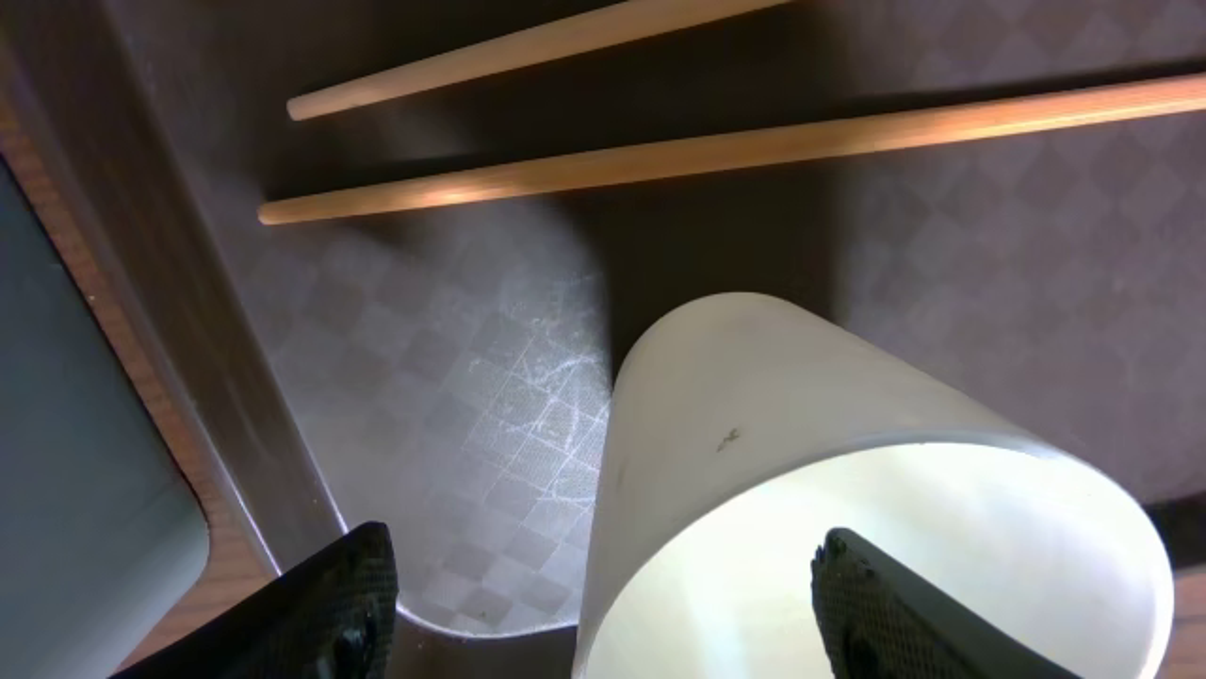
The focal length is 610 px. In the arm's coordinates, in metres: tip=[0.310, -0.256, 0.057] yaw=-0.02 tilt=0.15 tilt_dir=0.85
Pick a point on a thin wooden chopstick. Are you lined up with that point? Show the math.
Thin wooden chopstick: at (1174, 95)
Spot straight below the gripper: (581, 392)
Error right in the picture ≈ 0.131 m
Error up in the picture ≈ 0.071 m
Picture right, in the arm's axes = (cos(yaw), sin(yaw)) = (cos(-0.02), sin(-0.02)) = (1.000, -0.020)
Picture up, in the arm's axes = (-sin(yaw), cos(yaw)) = (0.020, 1.000)
Move = error right · picture right + error up · picture up = 0.131 · (1.000, -0.020) + 0.071 · (0.020, 1.000) = (0.132, 0.068) m
Target = tip + move = (0.310, -0.256) + (0.132, 0.068) = (0.442, -0.188) m
Length of the move = √(0.132² + 0.068²) = 0.148 m
Lined up (within 0.02 m)? 0.148 ≥ 0.02, so no
